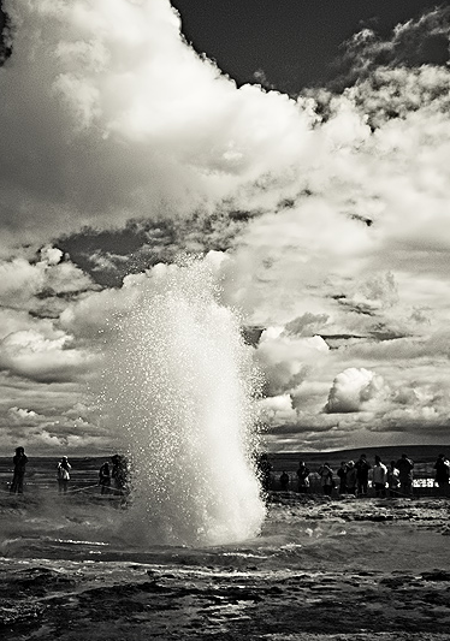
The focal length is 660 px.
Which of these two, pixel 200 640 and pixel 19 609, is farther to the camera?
pixel 19 609

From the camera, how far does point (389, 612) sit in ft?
23.3

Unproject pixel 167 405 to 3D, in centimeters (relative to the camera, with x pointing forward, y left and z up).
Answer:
(1656, 144, -217)

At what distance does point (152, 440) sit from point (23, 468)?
32.6 ft

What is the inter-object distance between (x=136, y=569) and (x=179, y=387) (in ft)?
22.0

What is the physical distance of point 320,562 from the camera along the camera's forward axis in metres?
11.3

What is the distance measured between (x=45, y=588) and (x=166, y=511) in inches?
266

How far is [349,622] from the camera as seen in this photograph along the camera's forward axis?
671 cm

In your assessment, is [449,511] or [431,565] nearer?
[431,565]

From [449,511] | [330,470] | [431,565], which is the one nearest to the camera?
[431,565]

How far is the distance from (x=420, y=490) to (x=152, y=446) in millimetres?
16904

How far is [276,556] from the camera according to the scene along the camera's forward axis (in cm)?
1182

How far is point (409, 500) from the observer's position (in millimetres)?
25710

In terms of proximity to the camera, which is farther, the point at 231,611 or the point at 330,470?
the point at 330,470

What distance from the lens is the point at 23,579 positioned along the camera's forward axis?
9348 millimetres

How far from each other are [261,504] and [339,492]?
13.8 m

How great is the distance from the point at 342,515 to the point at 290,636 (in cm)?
1451

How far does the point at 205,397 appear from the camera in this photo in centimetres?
1678

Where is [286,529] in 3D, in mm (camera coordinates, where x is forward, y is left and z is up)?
(16146, -1540, -5216)

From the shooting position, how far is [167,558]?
11.5m

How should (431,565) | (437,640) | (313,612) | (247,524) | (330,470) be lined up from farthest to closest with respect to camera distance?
(330,470), (247,524), (431,565), (313,612), (437,640)

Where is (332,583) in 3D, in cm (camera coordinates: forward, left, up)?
(898, -149, -366)

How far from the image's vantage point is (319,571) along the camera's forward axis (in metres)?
10.2
